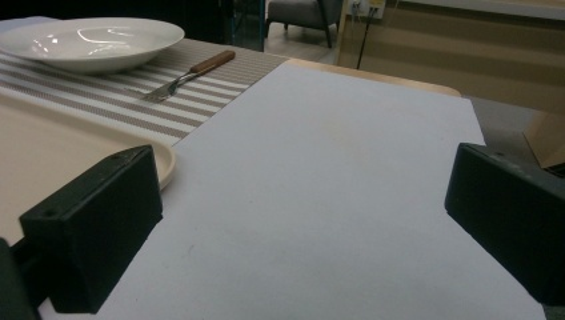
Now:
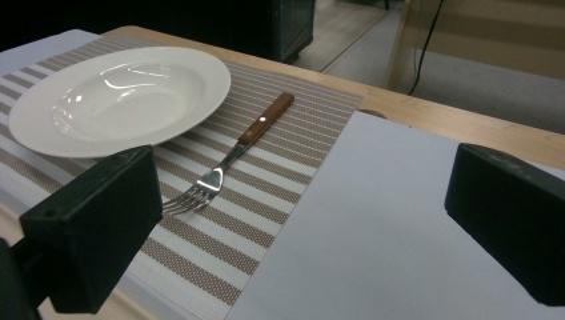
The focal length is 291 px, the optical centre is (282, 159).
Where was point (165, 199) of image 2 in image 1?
[131, 96]
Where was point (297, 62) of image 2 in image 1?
hidden
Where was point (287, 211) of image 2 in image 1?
[224, 102]
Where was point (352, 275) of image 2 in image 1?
[268, 126]
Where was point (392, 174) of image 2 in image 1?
[303, 89]
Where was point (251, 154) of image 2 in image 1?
[199, 79]
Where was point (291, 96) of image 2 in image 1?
[232, 52]
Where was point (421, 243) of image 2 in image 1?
[317, 116]
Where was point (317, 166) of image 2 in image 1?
[251, 84]
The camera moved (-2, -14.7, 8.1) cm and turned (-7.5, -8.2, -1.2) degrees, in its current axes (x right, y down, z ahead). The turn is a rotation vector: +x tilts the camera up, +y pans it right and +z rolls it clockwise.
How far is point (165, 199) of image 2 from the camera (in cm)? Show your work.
Same point in image 1: (131, 96)
Lens distortion: small
Corrected for the turn = (131, 96) rotated by (7.5, 8.2, 1.2) degrees = (178, 57)
Disparity in y = 57 − 199 = -142 px
Pixels from centre = 57 − 159 = -102 px
Depth = (focal length × move down − pixels from centre × move ahead) ÷ disparity = (291 × (-14.7) − (-102) × 8.1) ÷ (-142) = (-4277.7 − (-826.2)) ÷ (-142) = -3451.5 ÷ (-142) = 24.3 cm
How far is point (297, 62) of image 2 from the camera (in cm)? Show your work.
Same point in image 1: hidden, so can't triangulate
Estimated depth ≈ 196.3 cm
